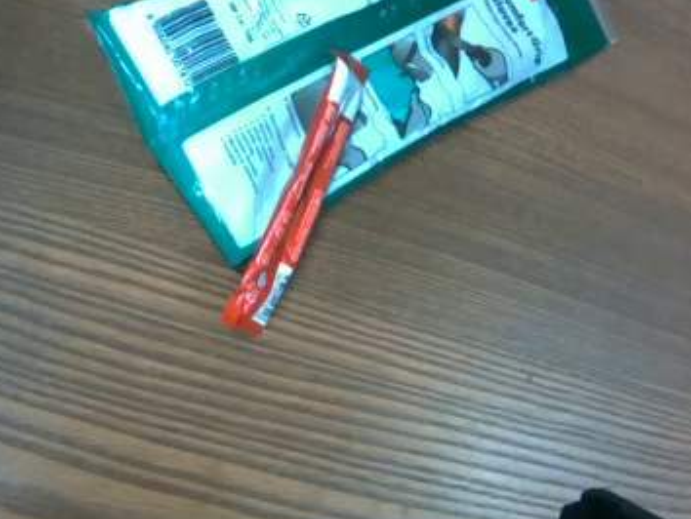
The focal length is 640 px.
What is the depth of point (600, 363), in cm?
38.7
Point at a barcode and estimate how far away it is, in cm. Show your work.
Pixel: (186, 28)
Edge pixels: (178, 11), (213, 76)
Size in pixels = √((213 − 178)² + (76 − 11)²) = 74 px
Actual size ≈ 3.6 cm
Distance = focal length × actual size / size in pixels = 640 × 3.6 / 74 = 31.1 cm
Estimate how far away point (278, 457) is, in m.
0.329
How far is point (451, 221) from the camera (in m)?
0.364
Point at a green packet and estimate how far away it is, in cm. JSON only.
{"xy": [469, 22], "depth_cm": 36.0}
